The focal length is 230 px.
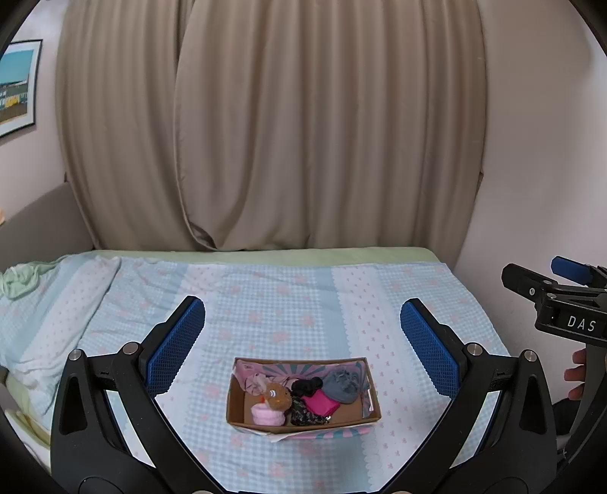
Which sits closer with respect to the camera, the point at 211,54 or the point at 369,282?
the point at 211,54

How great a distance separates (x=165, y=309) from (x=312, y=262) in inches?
26.50

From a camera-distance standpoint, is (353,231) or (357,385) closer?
(357,385)

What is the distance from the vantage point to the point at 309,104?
0.73m

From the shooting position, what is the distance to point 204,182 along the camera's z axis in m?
0.81

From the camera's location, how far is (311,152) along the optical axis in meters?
0.85

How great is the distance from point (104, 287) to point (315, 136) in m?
1.17

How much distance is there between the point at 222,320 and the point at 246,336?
119 millimetres

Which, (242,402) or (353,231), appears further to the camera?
(353,231)

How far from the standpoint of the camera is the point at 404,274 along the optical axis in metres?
0.92

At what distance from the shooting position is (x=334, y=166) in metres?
0.85

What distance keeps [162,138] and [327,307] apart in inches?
35.68

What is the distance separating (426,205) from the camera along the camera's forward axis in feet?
3.28

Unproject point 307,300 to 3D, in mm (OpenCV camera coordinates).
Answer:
(13, 229, 845)

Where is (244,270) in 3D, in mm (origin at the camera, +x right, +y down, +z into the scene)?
(-263, 141, 1016)

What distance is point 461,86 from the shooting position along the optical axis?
61.8 cm

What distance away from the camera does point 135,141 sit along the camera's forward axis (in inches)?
28.14
